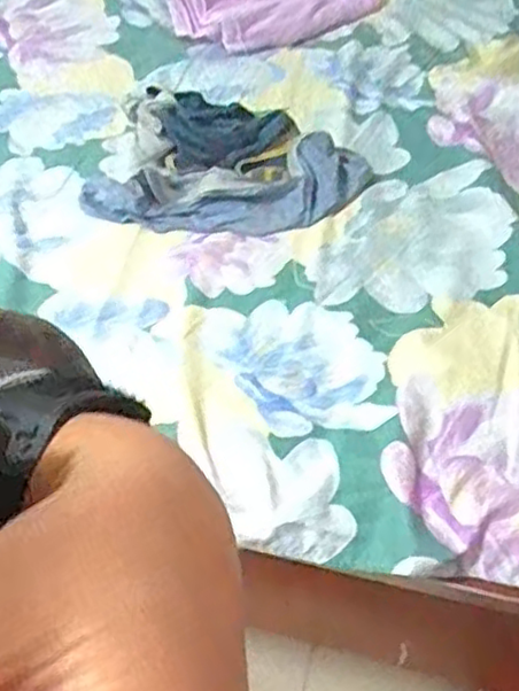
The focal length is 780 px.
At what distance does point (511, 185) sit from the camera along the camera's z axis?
1.080 metres

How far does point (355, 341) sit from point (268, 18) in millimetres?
679

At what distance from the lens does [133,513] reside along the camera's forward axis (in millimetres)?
147

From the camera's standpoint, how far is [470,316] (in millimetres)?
913

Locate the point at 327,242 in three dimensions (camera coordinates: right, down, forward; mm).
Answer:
(88, -131, 1013)

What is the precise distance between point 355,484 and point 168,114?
58.4cm

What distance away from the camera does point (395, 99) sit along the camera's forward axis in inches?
48.28

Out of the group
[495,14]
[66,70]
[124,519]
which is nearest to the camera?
[124,519]

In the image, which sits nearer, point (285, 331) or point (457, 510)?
point (457, 510)

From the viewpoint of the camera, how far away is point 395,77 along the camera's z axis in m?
1.270

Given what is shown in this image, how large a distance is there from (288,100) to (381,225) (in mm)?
298

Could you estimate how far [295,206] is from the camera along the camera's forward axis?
3.381ft

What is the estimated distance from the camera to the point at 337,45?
1.311 meters

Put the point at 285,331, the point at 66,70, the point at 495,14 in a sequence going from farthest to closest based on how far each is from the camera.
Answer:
the point at 495,14 > the point at 66,70 > the point at 285,331

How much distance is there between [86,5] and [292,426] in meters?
0.918

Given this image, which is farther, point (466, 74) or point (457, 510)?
point (466, 74)

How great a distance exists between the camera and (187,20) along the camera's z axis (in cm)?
132.0

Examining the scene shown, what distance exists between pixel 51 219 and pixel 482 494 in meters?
0.628

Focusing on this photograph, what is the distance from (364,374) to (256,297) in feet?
0.563

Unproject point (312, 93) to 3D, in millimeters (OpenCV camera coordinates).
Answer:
(81, -384, 1217)

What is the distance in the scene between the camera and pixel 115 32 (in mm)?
1314

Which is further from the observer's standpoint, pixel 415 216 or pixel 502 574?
pixel 415 216

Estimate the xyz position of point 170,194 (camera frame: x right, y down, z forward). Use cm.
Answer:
(-12.1, -20.4, 106.4)
